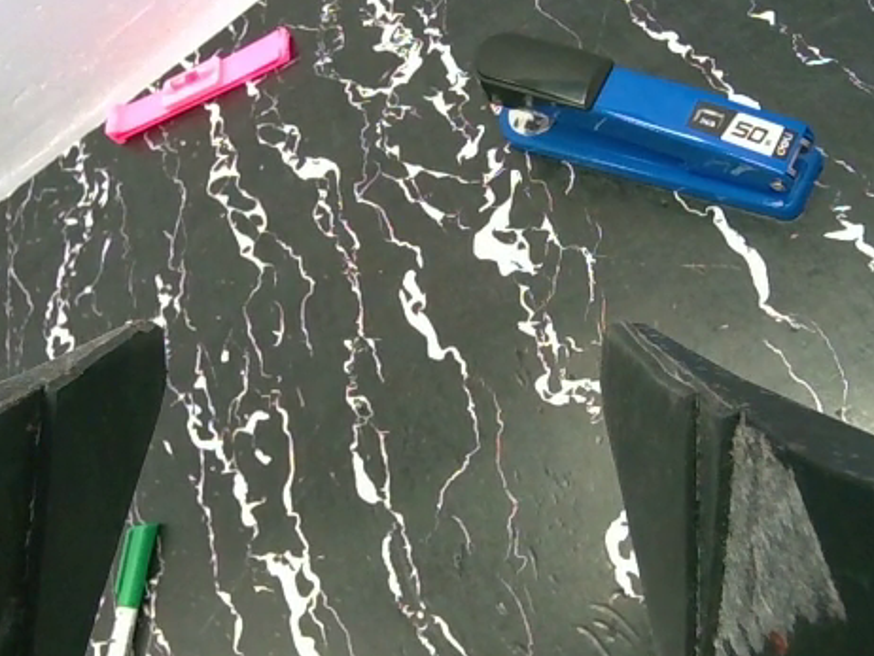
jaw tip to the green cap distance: 0.309 metres
